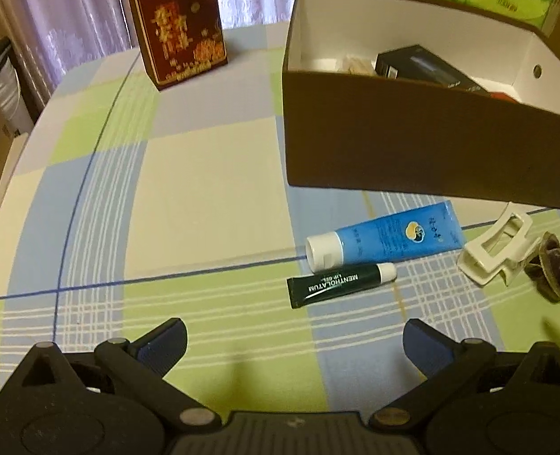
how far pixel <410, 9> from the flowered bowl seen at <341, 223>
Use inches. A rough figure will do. This photo doesn't show any flowered bowl.
Tell me if pixel <247, 128> is farther away than pixel <480, 373>. Write 1 for yes and 0 for no. 1
What distance separates pixel <323, 33> from pixel <149, 52>, in inches? A rough figure will do. A straight line from pixel <323, 33> to pixel <149, 52> would be 9 inches long.
